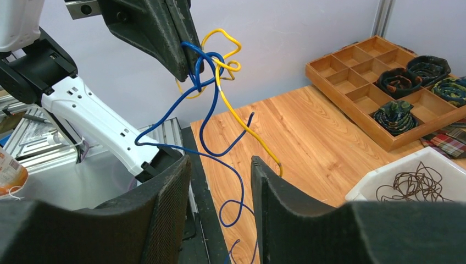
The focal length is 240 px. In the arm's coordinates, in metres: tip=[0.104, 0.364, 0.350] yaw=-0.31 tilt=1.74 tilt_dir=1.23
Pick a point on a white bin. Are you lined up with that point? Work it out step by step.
White bin: at (381, 177)
Spot straight below the gripper: below the picture
Offset right in the picture ~ 0.246 m
Offset up in the picture ~ 0.171 m
Picture right, in the arm's axes = (cos(yaw), sin(yaw)) = (cos(-0.31), sin(-0.31)) = (0.952, -0.305)
Picture up, in the arm's axes = (-sin(yaw), cos(yaw)) = (0.305, 0.952)
Move = offset right * picture right + offset up * picture up = 0.246 * (0.952, -0.305) + 0.171 * (0.305, 0.952) = (0.286, 0.088) m
Target = tip + move = (0.104, 0.364) + (0.286, 0.088) = (0.390, 0.452) m
Distance to move = sqrt(0.286**2 + 0.088**2) = 0.299 m
Lined up (within 0.02 m)? 0.299 >= 0.02, so no
